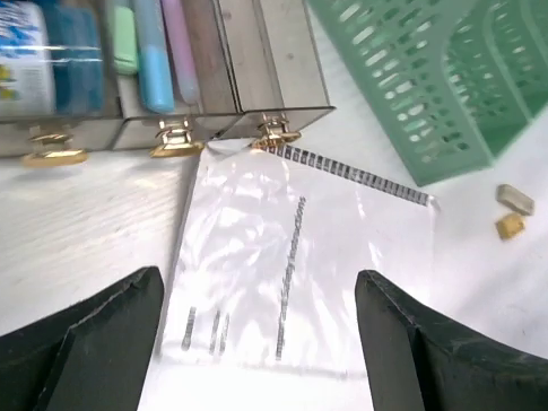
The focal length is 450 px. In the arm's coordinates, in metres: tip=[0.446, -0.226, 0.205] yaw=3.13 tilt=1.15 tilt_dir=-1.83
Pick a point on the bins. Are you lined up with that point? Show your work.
Bins: at (270, 55)
Where the gripper would land, going straight down: (137, 299)
Error right in the picture ≈ 0.098 m
Error up in the picture ≈ 0.213 m
Picture right, in the arm's axes = (cos(yaw), sin(yaw)) = (cos(3.13), sin(3.13)) = (-1.000, 0.012)
Picture up, in the arm's axes = (-sin(yaw), cos(yaw)) = (-0.012, -1.000)
Move = error right × picture right + error up × picture up = 0.098 × (-1.000, 0.012) + 0.213 × (-0.012, -1.000) = (-0.101, -0.212) m
Target = tip + move = (0.446, -0.226) + (-0.101, -0.212) = (0.345, -0.438) m
Distance to move = √((-0.101)² + (-0.212)²) = 0.235 m
Lined up (within 0.02 m)? 0.235 ≥ 0.02, so no
